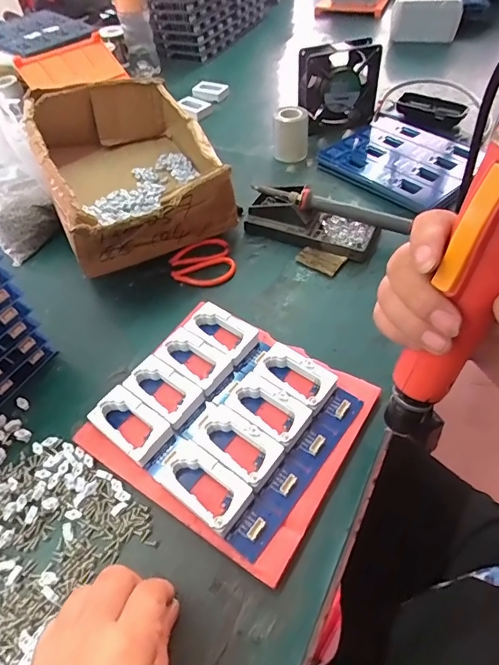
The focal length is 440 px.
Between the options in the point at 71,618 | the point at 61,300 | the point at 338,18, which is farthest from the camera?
the point at 338,18

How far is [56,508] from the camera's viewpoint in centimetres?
37.0

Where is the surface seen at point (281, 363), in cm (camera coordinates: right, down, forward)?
(3.1, 2.9, 42.3)

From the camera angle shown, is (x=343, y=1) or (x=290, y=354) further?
(x=343, y=1)

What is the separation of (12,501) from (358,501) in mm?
282

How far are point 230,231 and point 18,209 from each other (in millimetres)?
273

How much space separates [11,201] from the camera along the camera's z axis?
1.853 feet

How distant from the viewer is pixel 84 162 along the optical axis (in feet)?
2.105

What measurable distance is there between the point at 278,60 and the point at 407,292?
104.1 centimetres

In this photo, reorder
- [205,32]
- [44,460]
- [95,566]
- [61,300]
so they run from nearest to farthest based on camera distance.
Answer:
1. [95,566]
2. [44,460]
3. [61,300]
4. [205,32]

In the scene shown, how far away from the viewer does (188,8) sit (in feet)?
2.905

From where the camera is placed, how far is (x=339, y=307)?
484 millimetres

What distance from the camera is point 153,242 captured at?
51.8cm

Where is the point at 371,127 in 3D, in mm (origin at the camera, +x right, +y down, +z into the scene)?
(193, -325, 689)

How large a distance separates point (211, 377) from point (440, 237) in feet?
0.804

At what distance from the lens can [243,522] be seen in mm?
346

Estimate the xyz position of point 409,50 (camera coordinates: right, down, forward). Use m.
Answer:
(0.332, -0.587, 0.898)

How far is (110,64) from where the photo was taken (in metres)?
0.798

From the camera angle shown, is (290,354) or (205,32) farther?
(205,32)

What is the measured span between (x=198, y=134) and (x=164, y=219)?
0.156 m

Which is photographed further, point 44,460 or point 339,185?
point 339,185

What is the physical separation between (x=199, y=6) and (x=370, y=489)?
3.262 feet

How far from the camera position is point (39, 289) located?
538 millimetres
